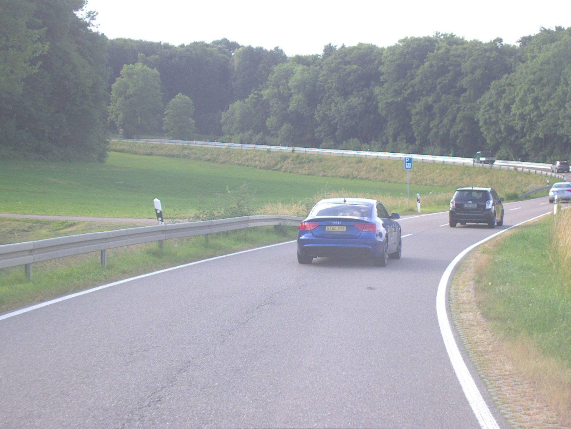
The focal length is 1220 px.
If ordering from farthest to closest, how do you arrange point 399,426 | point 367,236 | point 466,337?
point 367,236, point 466,337, point 399,426

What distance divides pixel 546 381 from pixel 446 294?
27.6 ft

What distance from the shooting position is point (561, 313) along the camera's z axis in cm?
1471

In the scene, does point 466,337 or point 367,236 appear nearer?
point 466,337

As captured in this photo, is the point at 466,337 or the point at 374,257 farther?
the point at 374,257

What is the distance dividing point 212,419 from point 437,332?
19.7 ft

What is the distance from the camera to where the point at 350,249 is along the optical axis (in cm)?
2343

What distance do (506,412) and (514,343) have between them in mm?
4191

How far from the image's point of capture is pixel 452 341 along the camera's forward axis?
12.9m

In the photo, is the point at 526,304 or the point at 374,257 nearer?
the point at 526,304

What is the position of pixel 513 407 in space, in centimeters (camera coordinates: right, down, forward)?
(168, 141, 902)

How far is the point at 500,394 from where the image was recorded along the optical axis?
966cm

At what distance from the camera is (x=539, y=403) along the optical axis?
9267 millimetres

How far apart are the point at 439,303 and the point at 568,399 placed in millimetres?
8230

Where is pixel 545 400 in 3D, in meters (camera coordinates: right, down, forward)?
(1.99, 1.41, 9.34)

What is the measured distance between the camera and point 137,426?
7.81 m

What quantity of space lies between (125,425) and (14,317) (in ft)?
20.8

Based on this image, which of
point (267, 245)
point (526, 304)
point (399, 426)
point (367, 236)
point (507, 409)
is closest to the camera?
point (399, 426)

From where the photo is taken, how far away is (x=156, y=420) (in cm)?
804

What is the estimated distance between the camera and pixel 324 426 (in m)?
7.94

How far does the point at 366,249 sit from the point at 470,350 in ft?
36.7

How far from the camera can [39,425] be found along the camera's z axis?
780 cm

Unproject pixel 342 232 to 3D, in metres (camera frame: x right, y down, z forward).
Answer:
(1.09, 0.34, 23.51)
